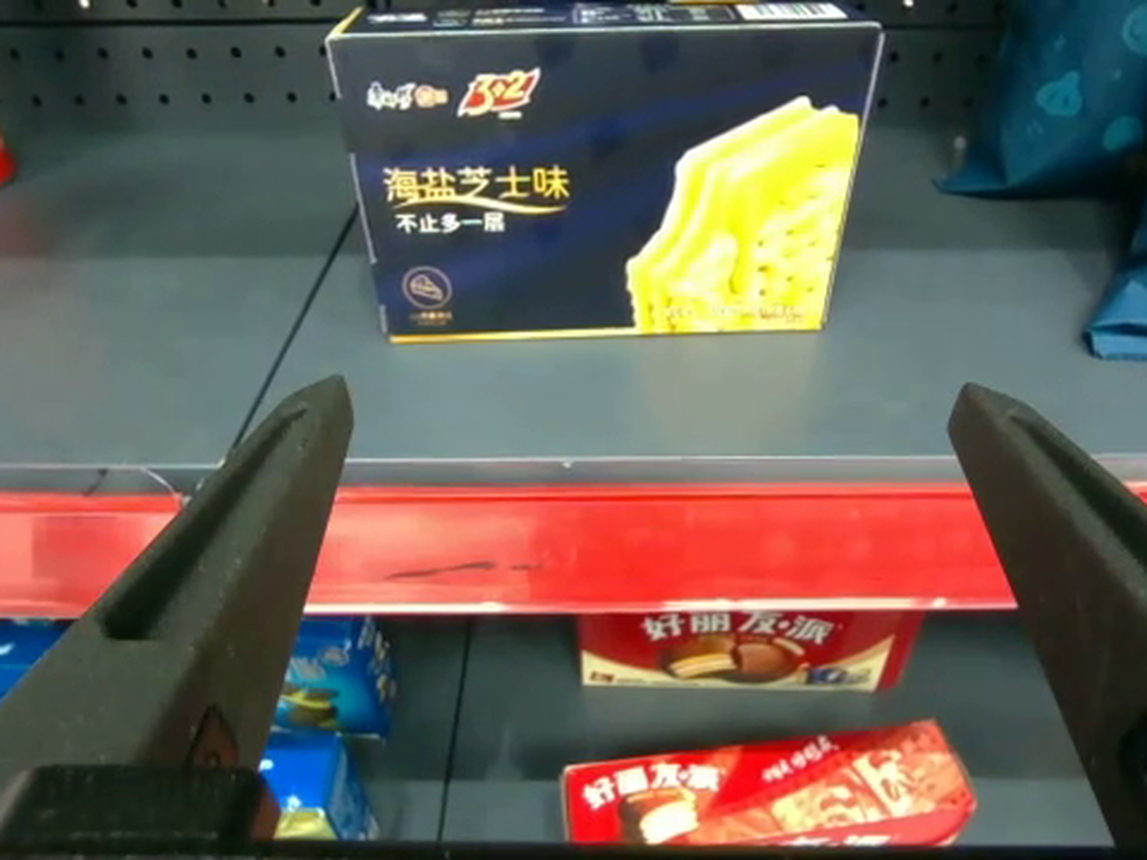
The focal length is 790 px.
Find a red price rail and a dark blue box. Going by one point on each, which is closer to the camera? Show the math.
Red price rail: pixel (605, 550), depth ≈ 24.8 cm
Dark blue box: pixel (605, 180), depth ≈ 27.6 cm
Compare the depths: 24.8 < 27.6
Answer: red price rail
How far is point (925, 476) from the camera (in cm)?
24.5
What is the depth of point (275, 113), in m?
0.463
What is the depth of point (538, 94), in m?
0.257
